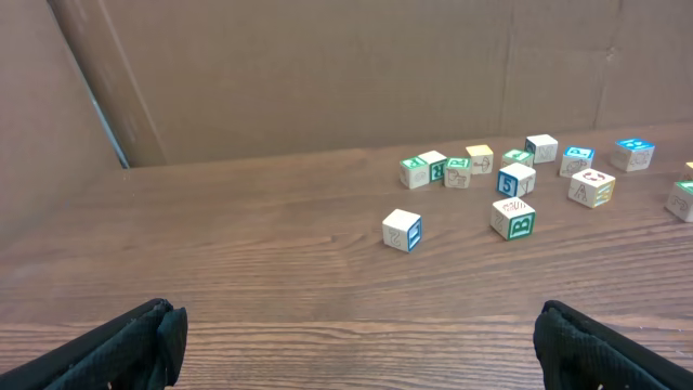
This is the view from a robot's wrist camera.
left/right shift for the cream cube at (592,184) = Right 269 millimetres
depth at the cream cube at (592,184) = 382 millimetres
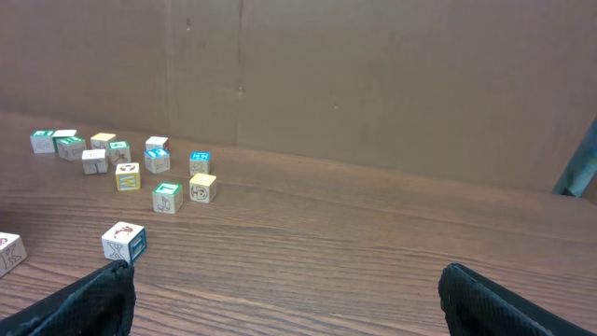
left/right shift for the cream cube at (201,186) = Left 137 millimetres
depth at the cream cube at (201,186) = 433 millimetres
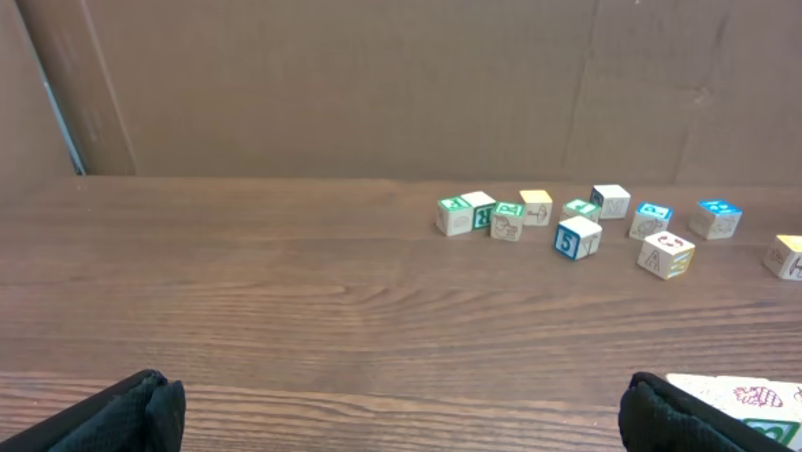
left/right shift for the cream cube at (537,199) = Right 164 millimetres
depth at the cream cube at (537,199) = 483 millimetres
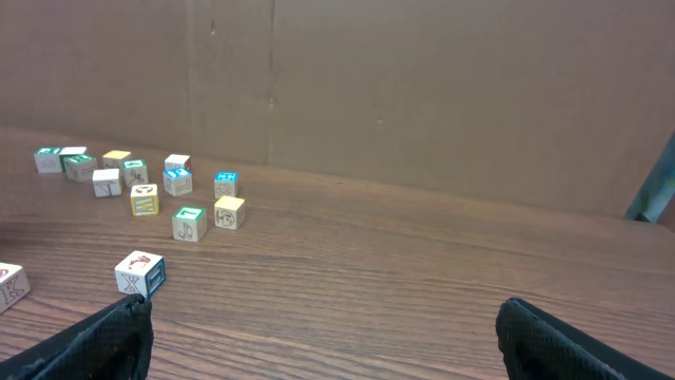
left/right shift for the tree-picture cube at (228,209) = Left 136 millimetres
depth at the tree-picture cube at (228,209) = 432 millimetres
